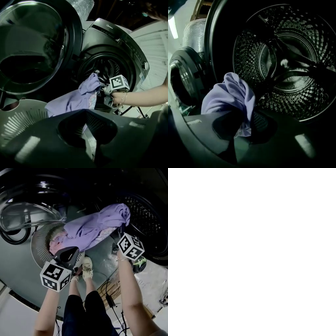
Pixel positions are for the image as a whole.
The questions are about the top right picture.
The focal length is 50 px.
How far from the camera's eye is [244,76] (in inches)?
15.90

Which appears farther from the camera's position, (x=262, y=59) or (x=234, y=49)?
(x=262, y=59)

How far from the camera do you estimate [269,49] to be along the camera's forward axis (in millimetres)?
385

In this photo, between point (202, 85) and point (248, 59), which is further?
point (248, 59)

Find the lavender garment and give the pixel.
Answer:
[228, 95]

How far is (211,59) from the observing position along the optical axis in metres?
0.122

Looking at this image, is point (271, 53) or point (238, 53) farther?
point (271, 53)

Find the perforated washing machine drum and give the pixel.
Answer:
(290, 49)

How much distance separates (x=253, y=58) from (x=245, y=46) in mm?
154

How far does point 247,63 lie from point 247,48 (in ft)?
0.401

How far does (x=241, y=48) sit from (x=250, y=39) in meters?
0.097

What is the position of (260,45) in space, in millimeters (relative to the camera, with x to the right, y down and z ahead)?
(86, -350, 387)

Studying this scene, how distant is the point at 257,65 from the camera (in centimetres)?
50.0

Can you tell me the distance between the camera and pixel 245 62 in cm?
37.7

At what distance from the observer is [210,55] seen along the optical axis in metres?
0.114

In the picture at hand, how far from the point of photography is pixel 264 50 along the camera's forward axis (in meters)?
0.423

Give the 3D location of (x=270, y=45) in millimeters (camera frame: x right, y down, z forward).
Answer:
(169, -338, 366)

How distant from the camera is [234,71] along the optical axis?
215 millimetres
